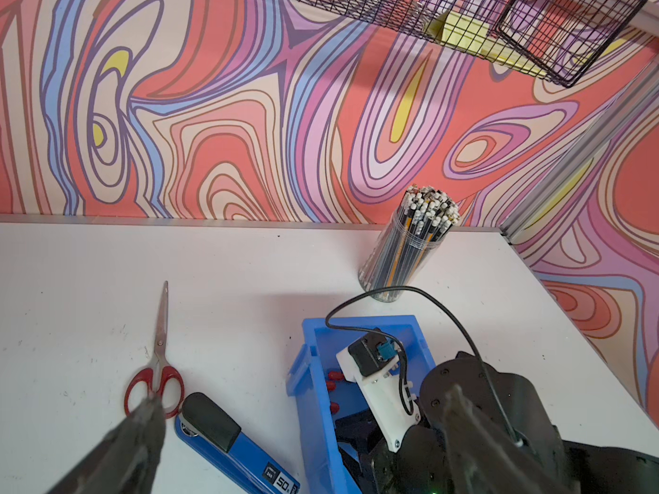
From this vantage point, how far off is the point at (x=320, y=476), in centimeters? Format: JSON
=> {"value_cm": 33.6}
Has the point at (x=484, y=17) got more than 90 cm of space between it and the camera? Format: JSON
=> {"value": false}
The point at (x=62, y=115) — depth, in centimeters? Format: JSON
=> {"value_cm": 38.6}
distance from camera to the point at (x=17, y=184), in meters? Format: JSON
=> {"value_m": 0.422}
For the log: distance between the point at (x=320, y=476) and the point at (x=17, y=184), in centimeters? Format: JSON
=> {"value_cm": 55.2}
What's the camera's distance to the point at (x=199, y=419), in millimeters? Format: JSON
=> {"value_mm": 314}
